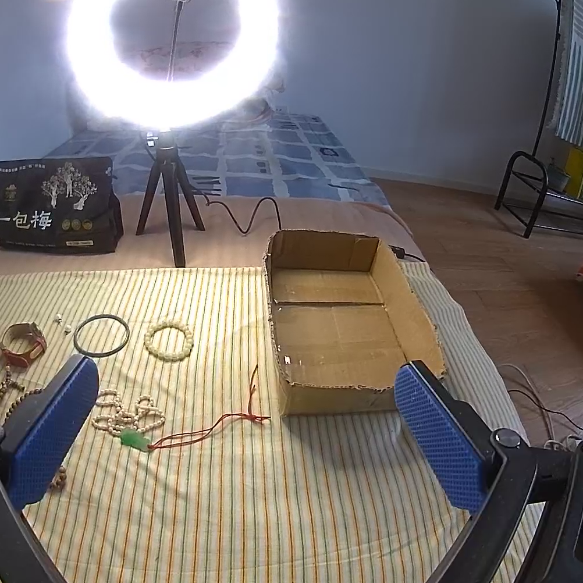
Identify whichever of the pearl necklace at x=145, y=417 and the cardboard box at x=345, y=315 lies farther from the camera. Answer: The cardboard box is deeper.
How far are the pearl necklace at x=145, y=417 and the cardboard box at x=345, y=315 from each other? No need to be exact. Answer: My estimate is 27 centimeters.
